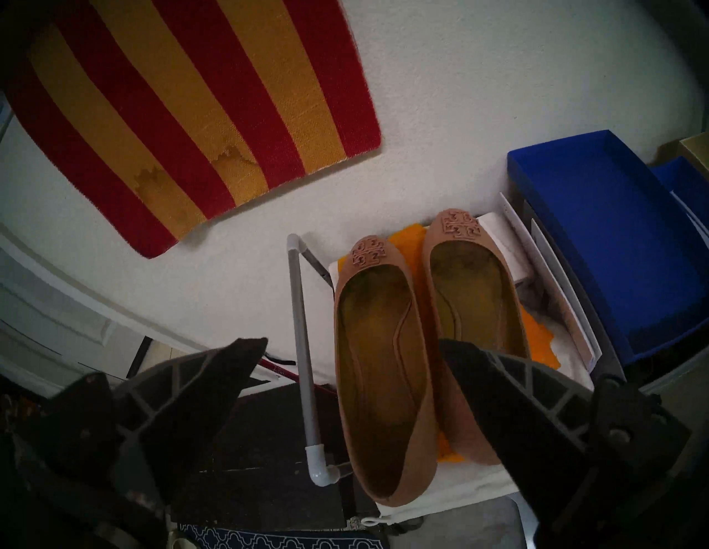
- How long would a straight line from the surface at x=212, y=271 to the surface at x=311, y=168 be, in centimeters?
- 26.3cm
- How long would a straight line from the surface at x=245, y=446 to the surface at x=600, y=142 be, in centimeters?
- 148.4cm
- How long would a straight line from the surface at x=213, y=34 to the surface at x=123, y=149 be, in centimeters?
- 15.7cm
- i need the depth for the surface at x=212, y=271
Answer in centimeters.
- 44.3cm
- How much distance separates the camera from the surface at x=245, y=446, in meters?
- 1.087m
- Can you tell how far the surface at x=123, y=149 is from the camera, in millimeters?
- 246mm
